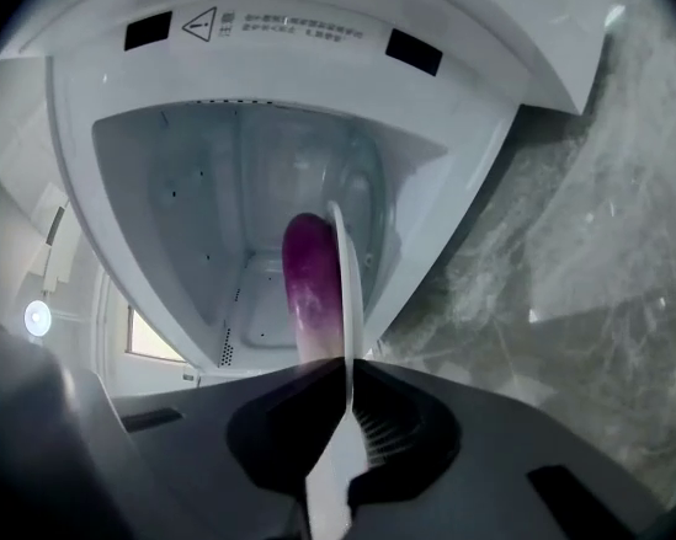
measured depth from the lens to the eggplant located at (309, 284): 4.5 inches
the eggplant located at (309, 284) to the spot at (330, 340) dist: 1.4 inches
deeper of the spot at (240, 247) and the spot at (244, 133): The spot at (240, 247)
